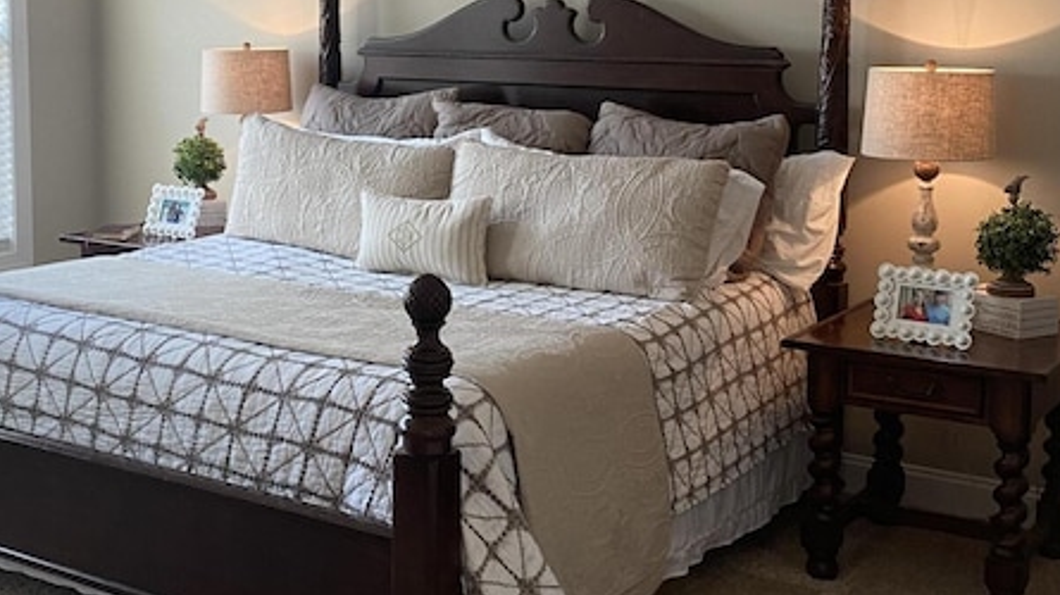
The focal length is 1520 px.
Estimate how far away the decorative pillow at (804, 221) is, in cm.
424.6
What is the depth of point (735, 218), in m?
4.113
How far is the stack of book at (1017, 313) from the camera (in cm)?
381.6
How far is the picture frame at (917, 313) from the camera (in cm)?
384.4
